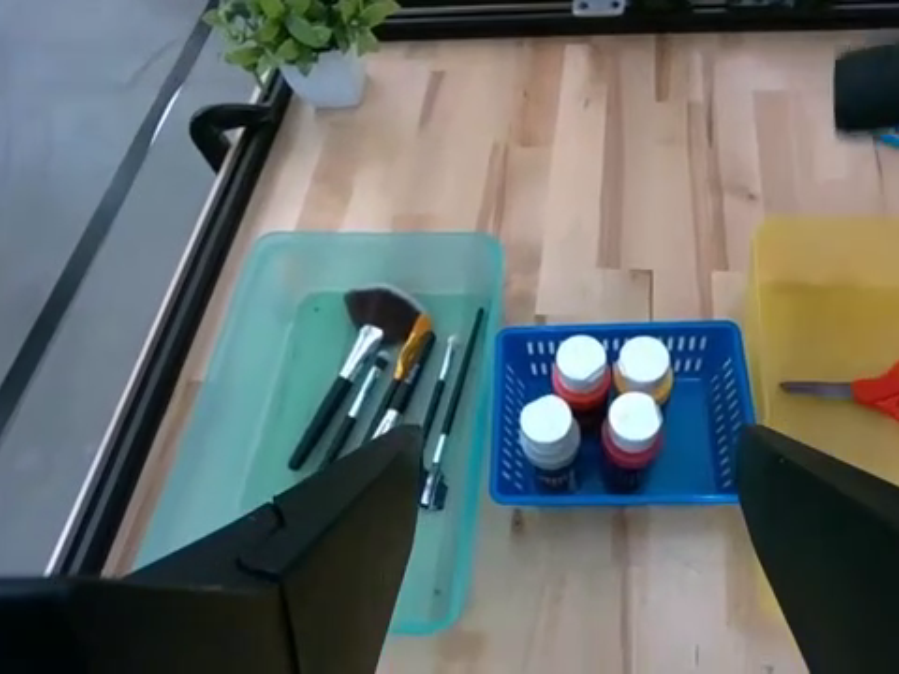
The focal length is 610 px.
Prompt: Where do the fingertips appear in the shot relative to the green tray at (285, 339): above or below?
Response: Below

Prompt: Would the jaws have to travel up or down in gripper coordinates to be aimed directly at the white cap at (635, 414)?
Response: Down

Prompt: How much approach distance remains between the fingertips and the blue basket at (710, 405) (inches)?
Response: About 10.9 in

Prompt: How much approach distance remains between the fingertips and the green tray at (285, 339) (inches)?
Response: About 13.8 in

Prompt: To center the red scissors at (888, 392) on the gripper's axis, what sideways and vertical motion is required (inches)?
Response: 8.9 in to the right, 4.3 in down

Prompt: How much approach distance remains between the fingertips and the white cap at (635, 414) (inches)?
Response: About 7.3 in

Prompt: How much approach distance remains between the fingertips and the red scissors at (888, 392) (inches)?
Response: About 10.4 in

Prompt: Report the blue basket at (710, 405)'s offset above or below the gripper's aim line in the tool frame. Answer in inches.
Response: 4.9 in down

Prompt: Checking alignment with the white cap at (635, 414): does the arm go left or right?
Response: Right

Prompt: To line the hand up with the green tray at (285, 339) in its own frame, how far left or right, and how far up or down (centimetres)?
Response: 20.0 cm to the left, 10.4 cm down

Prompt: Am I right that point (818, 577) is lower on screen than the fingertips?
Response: Yes

